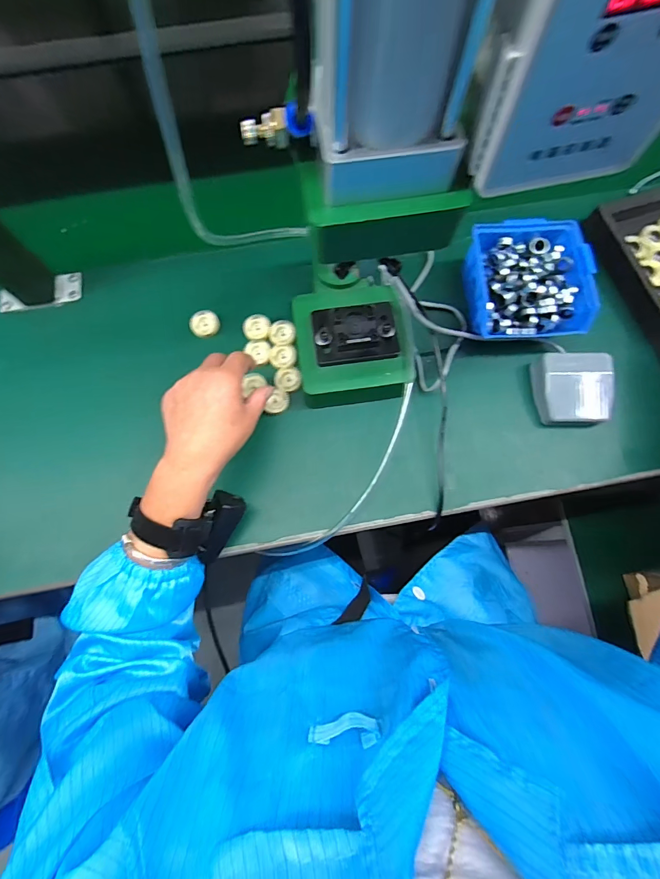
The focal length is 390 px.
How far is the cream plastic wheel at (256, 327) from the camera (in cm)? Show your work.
Edges: (242, 327), (270, 327)
Real span ≈ 3.5 cm
Span in pixels = 270 - 242 = 28 px
Distance from the camera = focal length · real span / span in pixels = 390 · 3.5 / 28 = 48.8 cm
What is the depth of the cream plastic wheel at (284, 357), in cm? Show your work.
Edges: (269, 357), (297, 357)
Real span ≈ 3.3 cm
Span in pixels = 297 - 269 = 28 px
Distance from the camera = focal length · real span / span in pixels = 390 · 3.3 / 28 = 46.0 cm
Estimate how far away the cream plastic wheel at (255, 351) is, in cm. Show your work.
Edges: (243, 351), (270, 351)
Real span ≈ 3.2 cm
Span in pixels = 270 - 243 = 27 px
Distance from the camera = focal length · real span / span in pixels = 390 · 3.2 / 27 = 46.2 cm
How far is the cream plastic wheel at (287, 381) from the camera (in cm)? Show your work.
Edges: (273, 380), (301, 380)
Real span ≈ 3.3 cm
Span in pixels = 301 - 273 = 28 px
Distance from the camera = focal length · real span / span in pixels = 390 · 3.3 / 28 = 46.0 cm
